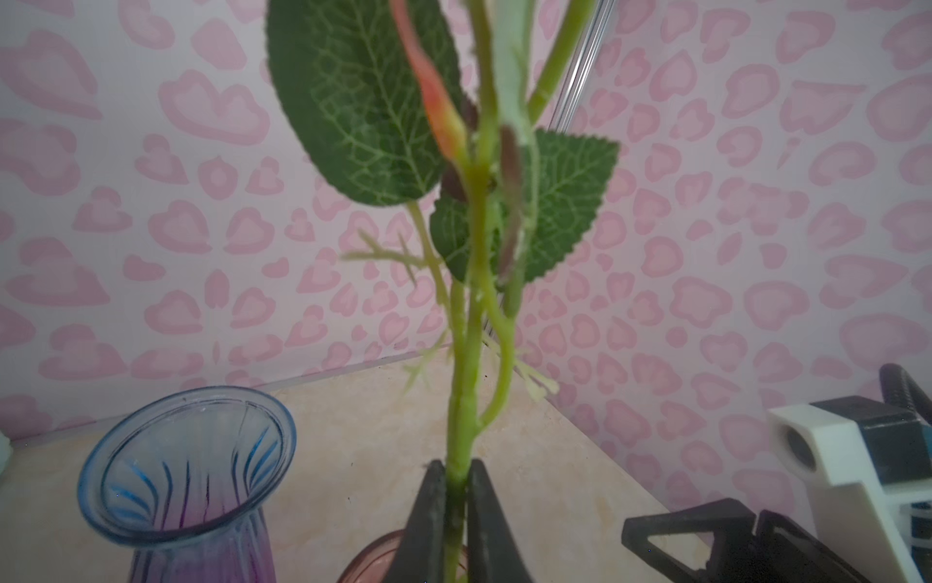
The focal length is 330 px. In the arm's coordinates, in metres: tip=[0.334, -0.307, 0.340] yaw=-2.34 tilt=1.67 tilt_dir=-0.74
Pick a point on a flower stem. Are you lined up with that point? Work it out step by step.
Flower stem: at (466, 353)
Going straight down, the gripper lands at: (456, 475)
Error right in the picture ≈ -0.009 m, after correcting for the viewing angle (in raw pixels, the point is right of the landing spot)
Error up in the picture ≈ -0.001 m
Picture right, in the arm's axes = (cos(yaw), sin(yaw)) = (cos(-2.34), sin(-2.34)) = (-0.696, -0.718)
Picture up, in the arm's axes = (-sin(yaw), cos(yaw)) = (0.718, -0.696)
Move = error right * picture right + error up * picture up = -0.009 * (-0.696, -0.718) + (-0.001) * (0.718, -0.696) = (0.006, 0.007) m
New position = tip + move = (0.334, -0.307) + (0.006, 0.007) = (0.340, -0.300) m
Distance to move = sqrt(0.006^2 + 0.007^2) = 0.009 m
Lined up (within 0.02 m)? 0.009 < 0.02, so yes
